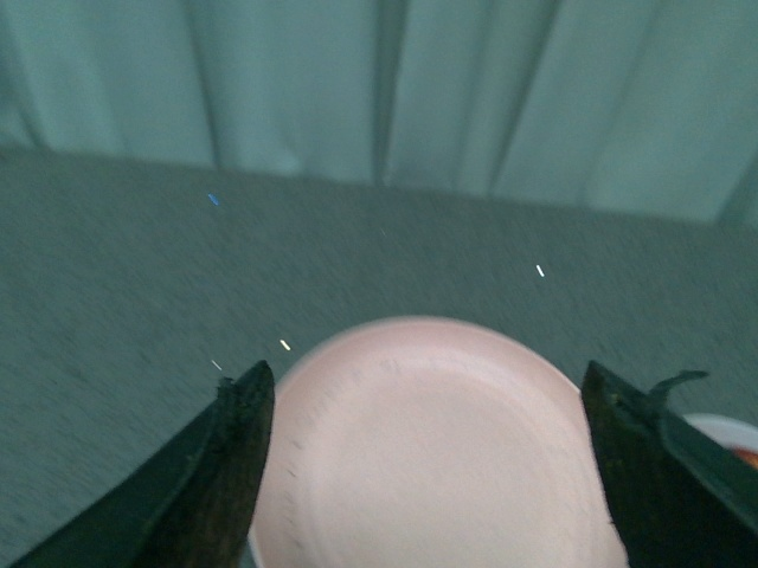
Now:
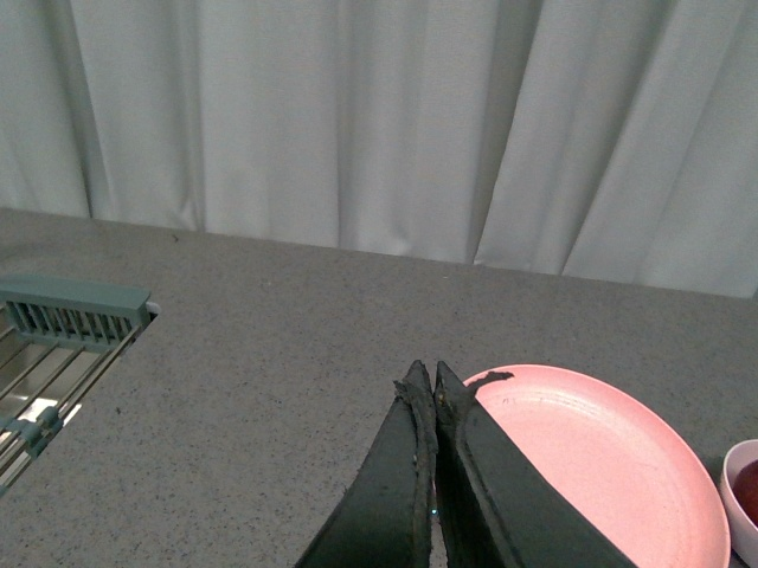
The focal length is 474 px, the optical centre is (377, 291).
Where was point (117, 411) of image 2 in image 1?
out of view
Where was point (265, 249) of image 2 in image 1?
[120, 169]
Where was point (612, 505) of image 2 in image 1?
[504, 511]
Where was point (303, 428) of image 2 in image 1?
[104, 416]
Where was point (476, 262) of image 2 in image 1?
[386, 180]
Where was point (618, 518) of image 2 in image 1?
[509, 530]
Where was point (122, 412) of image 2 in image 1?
out of view
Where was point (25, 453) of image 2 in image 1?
out of view
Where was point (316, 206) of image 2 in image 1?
[177, 112]
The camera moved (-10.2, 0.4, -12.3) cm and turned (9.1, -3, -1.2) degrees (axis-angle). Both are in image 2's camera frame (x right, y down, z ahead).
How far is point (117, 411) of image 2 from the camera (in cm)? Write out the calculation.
Same point in image 1: out of view, so can't triangulate
Estimated depth ≈ 44.4 cm
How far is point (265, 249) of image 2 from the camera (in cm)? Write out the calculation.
Same point in image 1: (120, 169)
Lens distortion: small
Corrected for the turn = (120, 169) rotated by (-9.1, 3, 1.2) degrees = (159, 244)
Parallax in x = 159 - 265 = -106 px
Pixels from centre = 159 - 377 = -218 px
Depth = (focal length · move right - pixels from centre · move ahead) / parallax = (474 · (-10.2) - (-218) · (-12.3)) / (-106) = (-4834.8 - 2681.4) / (-106) = -7516.2 / (-106) = 70.9 cm
